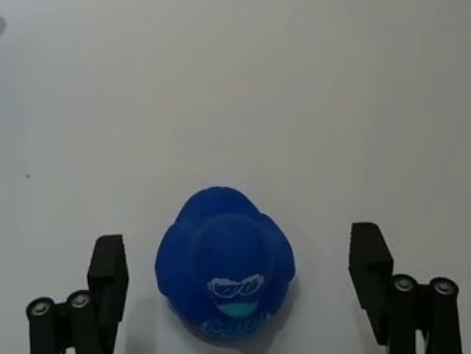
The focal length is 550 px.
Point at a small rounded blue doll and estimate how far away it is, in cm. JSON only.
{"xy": [226, 264], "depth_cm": 15.8}
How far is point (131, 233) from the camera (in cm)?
21.1
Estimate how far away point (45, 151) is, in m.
0.24
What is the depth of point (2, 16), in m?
0.31
